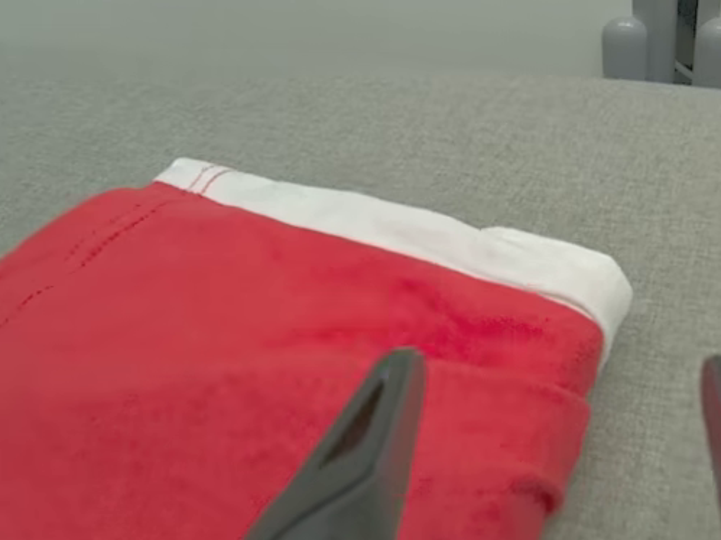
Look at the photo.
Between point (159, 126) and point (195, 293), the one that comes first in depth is point (195, 293).
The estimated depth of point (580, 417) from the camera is 151 mm.
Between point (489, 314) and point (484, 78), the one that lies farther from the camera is point (484, 78).
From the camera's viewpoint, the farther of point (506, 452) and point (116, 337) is point (116, 337).
